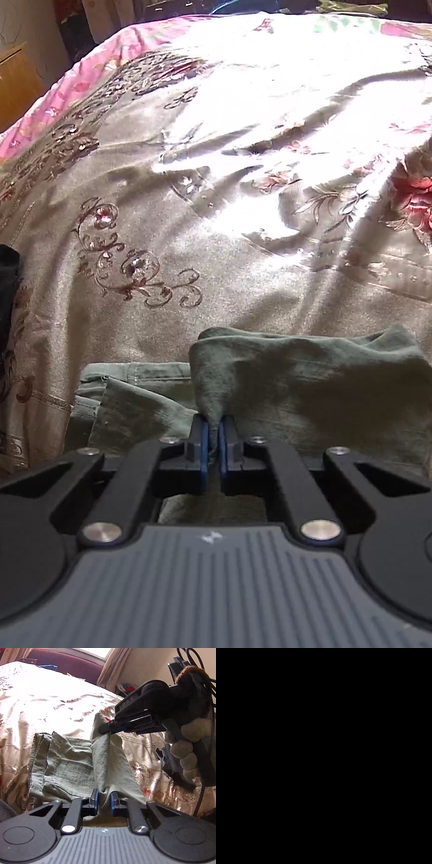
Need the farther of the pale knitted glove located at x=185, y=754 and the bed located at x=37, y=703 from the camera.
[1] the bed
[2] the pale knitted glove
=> [1] the bed
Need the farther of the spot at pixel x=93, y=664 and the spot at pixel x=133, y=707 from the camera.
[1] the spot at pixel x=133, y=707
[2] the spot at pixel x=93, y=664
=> [2] the spot at pixel x=93, y=664
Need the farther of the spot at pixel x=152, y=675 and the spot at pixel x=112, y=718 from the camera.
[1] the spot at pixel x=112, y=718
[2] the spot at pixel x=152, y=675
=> [2] the spot at pixel x=152, y=675
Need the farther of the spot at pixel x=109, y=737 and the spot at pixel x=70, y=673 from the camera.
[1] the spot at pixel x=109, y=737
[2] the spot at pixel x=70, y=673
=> [2] the spot at pixel x=70, y=673
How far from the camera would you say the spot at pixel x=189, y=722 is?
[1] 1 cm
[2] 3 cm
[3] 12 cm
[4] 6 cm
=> [3] 12 cm
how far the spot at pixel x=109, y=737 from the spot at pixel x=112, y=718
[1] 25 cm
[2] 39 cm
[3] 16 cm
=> [2] 39 cm
